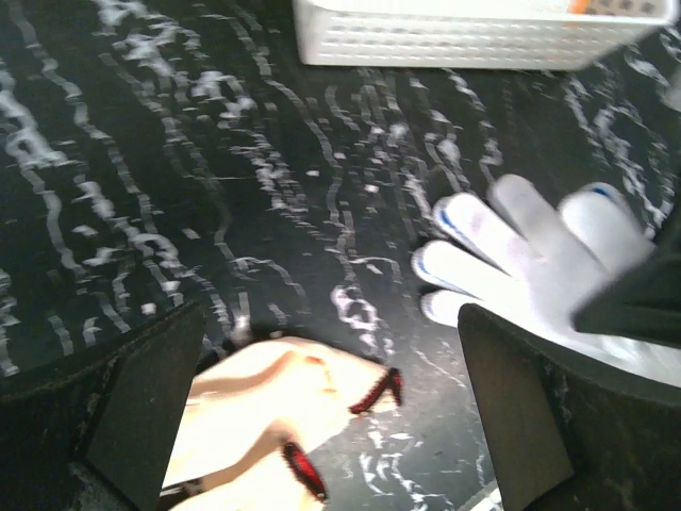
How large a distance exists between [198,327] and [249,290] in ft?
0.532

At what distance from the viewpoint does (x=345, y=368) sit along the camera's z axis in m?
0.290

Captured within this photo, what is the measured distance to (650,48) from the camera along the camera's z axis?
42.3 cm

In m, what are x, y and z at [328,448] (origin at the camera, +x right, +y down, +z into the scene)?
(-0.003, 0.141, 0.309)

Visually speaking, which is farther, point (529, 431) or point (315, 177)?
point (315, 177)

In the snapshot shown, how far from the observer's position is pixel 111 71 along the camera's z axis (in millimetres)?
298

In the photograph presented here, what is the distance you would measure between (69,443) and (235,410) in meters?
0.203

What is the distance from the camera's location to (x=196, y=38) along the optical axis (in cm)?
31.4

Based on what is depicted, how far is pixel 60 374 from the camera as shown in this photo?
81mm

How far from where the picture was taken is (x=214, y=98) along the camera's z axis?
313 millimetres

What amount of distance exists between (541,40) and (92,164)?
351mm

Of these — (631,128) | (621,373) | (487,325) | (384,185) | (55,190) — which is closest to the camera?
(621,373)

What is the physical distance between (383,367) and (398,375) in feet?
0.051

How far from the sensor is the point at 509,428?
0.351ft

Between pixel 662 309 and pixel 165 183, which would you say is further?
pixel 165 183

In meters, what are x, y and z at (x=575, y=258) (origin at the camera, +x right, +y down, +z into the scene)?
(0.168, -0.001, 0.287)

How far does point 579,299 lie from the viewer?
0.289 metres

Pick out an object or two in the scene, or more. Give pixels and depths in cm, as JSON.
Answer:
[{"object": "white storage basket", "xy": [468, 39], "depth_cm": 31.4}]
